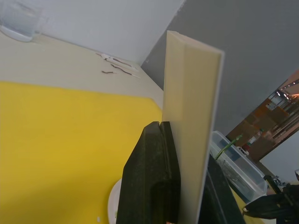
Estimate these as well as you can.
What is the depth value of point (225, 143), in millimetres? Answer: about 644 mm
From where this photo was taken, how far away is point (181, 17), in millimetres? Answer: about 842 mm
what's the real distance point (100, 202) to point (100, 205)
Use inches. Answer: about 0.2 in
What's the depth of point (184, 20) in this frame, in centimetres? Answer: about 83.5 cm
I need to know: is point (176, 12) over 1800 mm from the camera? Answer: no
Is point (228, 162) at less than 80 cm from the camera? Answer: yes
